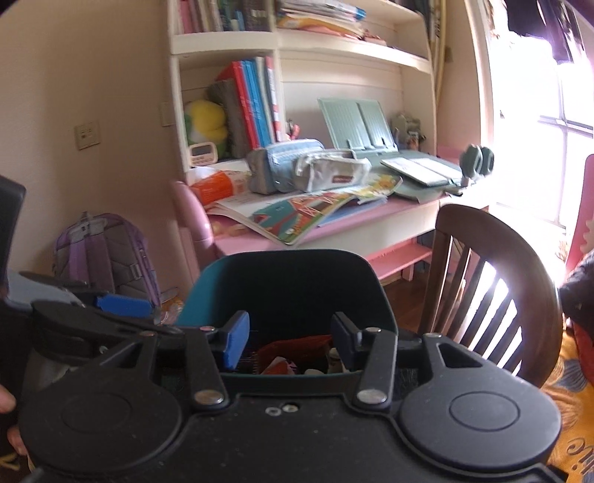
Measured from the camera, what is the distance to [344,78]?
37.67 inches

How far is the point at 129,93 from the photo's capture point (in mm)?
660

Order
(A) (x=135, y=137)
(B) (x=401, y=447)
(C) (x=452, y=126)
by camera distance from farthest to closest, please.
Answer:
(C) (x=452, y=126) > (A) (x=135, y=137) > (B) (x=401, y=447)

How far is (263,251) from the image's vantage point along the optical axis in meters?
0.39

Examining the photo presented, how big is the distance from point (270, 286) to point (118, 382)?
354 millimetres

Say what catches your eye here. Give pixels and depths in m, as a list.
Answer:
- wooden chair (494, 282): 0.363 m
- purple backpack (104, 253): 0.678 m
- pink desk (334, 230): 0.480 m

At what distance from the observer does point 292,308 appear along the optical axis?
42.3cm

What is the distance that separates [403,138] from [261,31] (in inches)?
30.67

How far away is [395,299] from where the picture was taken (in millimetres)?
1414

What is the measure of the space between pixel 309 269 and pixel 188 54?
62.2cm

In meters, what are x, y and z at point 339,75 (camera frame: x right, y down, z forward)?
(0.195, -0.712, 0.942)

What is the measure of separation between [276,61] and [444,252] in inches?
26.24

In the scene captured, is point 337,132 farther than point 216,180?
Yes

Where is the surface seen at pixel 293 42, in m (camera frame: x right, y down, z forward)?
(0.008, -0.630, 0.658)

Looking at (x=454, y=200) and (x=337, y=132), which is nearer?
(x=454, y=200)

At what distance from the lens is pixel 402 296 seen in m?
1.42

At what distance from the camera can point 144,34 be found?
59.7 centimetres

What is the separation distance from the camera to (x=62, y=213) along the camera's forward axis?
0.67 metres
